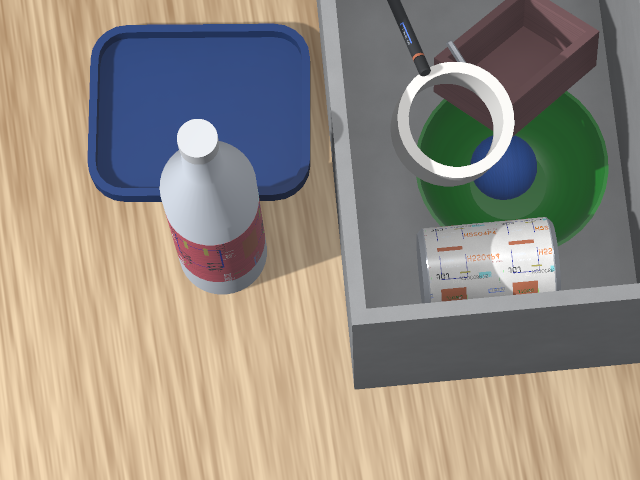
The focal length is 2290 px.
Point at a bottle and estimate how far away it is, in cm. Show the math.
Location: (213, 211)
Edge pixels: (166, 214), (258, 198)
Span in pixels = sqrt((258 - 166)^2 + (214 - 198)^2) = 93 px
Real span: about 7.2 cm
Distance = focal length * real span / span in pixels = 2290 * 7.2 / 93 = 177.3 cm
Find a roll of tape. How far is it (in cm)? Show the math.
Location: (481, 89)
Edge pixels: (407, 168), (496, 79)
Span in pixels = sqrt((496 - 407)^2 + (168 - 79)^2) = 126 px
Real span: about 10.1 cm
Distance = focal length * real span / span in pixels = 2290 * 10.1 / 126 = 183.6 cm
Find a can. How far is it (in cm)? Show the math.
Location: (488, 260)
Edge pixels: (418, 266), (558, 253)
Span in pixels = sqrt((558 - 418)^2 + (266 - 253)^2) = 141 px
Real span: about 11.2 cm
Distance = focal length * real span / span in pixels = 2290 * 11.2 / 141 = 181.9 cm
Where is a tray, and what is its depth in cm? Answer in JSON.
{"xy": [523, 57], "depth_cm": 195.5}
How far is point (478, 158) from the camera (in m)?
1.934
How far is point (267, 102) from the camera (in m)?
2.005
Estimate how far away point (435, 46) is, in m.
2.016
